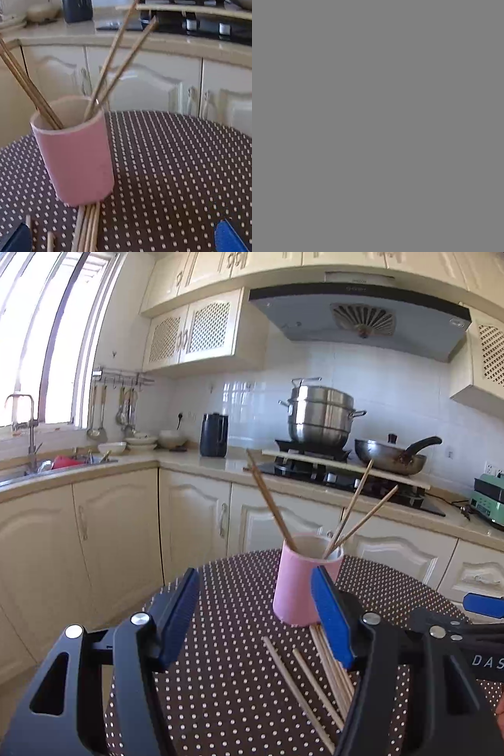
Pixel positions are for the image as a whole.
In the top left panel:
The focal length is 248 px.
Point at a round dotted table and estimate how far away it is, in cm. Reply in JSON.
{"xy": [202, 189], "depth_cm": 30.4}
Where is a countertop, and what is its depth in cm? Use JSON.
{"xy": [242, 48], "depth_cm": 51.3}
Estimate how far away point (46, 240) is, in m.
0.262
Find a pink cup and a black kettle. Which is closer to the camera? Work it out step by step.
Pink cup: at (78, 160), depth: about 25.8 cm
Black kettle: at (76, 1), depth: about 98.3 cm
Depths: 25.8 < 98.3
Closer to the camera: pink cup
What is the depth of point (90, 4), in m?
1.031
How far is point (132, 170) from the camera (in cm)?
34.3
